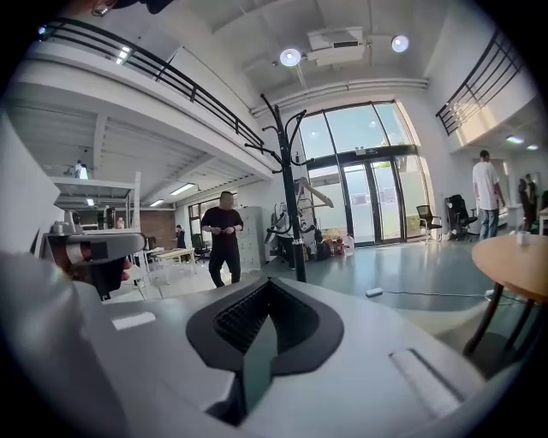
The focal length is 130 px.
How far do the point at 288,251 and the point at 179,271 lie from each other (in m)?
3.389

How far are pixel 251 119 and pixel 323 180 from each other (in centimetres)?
297.3

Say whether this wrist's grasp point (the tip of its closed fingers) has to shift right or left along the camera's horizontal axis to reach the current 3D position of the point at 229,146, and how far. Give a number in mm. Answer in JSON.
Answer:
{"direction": "left", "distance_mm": 756}

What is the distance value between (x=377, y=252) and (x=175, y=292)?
14.812 ft

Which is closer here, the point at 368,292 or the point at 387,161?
the point at 368,292

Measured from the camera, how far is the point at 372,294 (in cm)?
121.6

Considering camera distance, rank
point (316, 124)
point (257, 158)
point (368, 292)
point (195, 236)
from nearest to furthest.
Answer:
point (368, 292) → point (257, 158) → point (316, 124) → point (195, 236)

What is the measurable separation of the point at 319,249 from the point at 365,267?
3.500ft

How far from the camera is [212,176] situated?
3.489 metres

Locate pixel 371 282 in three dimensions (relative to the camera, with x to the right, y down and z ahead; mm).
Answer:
(1416, 978, 1489)

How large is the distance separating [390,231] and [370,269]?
5.686ft

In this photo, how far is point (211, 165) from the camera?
285.1 cm

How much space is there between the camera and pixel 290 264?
2690 mm

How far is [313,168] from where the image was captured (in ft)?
11.342

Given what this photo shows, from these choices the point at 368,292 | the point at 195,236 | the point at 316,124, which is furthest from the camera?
the point at 195,236

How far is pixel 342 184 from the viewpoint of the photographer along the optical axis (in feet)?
10.406

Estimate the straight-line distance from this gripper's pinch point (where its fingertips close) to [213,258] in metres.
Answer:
1.862

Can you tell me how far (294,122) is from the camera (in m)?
3.477

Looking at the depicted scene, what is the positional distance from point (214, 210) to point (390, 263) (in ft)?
10.336

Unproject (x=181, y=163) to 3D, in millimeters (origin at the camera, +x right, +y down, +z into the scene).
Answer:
(-2077, -1163, 2443)

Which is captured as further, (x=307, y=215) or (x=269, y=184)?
(x=269, y=184)

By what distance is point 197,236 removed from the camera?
4.583m

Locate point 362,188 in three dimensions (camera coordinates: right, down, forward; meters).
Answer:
(2.372, -0.714, 3.015)

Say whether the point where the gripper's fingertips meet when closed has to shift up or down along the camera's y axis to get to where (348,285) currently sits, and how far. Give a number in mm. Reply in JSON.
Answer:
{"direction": "down", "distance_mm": 968}

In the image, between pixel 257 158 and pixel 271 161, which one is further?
pixel 271 161

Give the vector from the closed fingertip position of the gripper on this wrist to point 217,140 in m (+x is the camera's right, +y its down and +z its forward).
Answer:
(-0.879, -1.230, 1.673)

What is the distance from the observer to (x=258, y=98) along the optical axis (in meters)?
3.529
